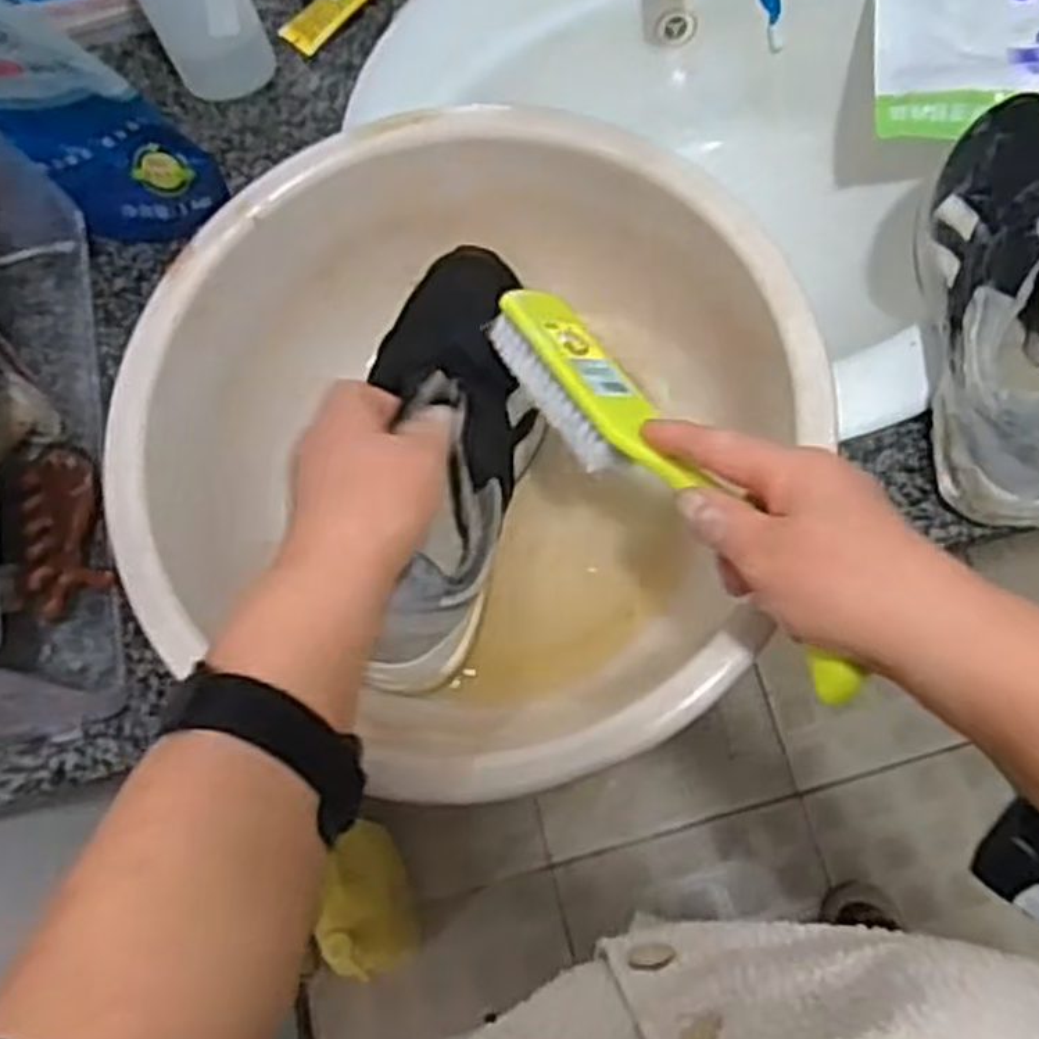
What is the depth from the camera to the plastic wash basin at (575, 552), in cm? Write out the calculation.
Opposite edges: (103, 443), (833, 443)
Real size across the line of sight ≈ 36.7 cm
Apparent size = 833 − 103 = 730 px
Focal length ≈ 1090 px
Distance from the camera = focal length × real size / apparent size = 1090 × 36.7 / 730 = 54.8 cm
